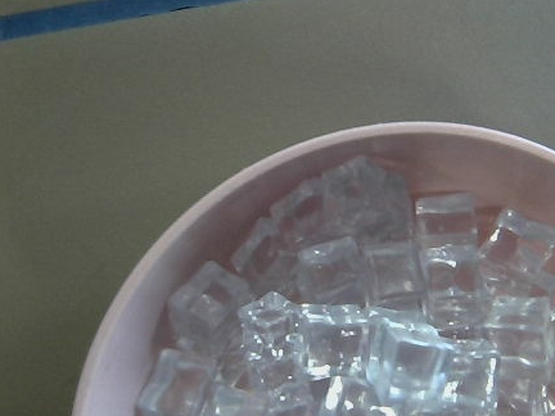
When the surface at column 511, row 317 and the surface at column 36, row 257 are compared by camera distance, the farther is the surface at column 36, row 257.
The Euclidean distance from the surface at column 511, row 317 to the surface at column 46, row 177 measures 20.0 cm.
The surface at column 45, row 325 is at a depth of 26.6 cm.
Between the surface at column 19, row 325 and the surface at column 475, row 139, the one closer to the camera is the surface at column 475, row 139.
